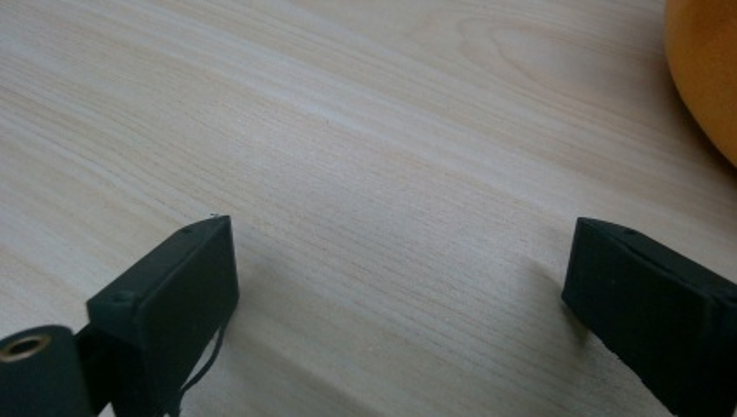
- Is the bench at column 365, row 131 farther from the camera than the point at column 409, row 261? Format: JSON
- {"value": true}
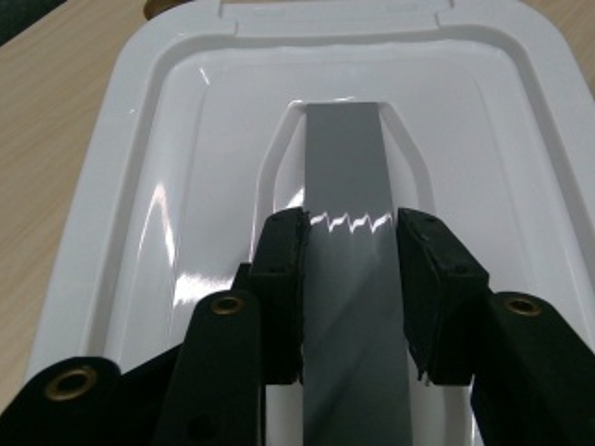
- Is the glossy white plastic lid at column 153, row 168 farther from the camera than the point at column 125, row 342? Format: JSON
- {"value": true}
